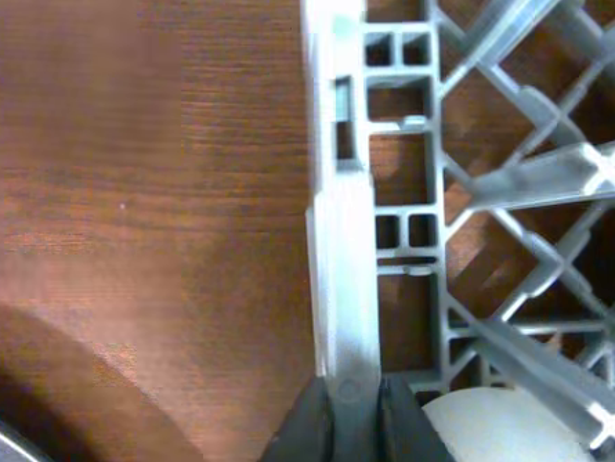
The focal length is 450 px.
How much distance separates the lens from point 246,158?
186mm

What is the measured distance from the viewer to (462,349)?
0.574 feet

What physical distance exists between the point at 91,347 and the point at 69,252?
4.0 cm

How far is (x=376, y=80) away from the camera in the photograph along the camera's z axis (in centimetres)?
17.4

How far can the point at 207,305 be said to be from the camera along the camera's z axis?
188 mm

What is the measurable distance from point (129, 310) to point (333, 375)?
13.0cm

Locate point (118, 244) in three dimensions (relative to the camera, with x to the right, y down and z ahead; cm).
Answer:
(-7.6, 0.5, 19.0)

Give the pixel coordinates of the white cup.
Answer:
(510, 439)

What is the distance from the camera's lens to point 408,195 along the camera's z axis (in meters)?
0.180

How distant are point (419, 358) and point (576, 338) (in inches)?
2.64

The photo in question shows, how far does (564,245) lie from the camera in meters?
0.172

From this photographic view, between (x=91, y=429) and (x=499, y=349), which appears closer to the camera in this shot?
(x=499, y=349)

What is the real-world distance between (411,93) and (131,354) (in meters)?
0.156

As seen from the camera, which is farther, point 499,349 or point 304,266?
point 304,266

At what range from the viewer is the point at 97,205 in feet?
0.624

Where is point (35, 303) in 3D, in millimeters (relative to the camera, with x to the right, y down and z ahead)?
(-110, 30, 193)

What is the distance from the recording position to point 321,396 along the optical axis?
8.2 centimetres
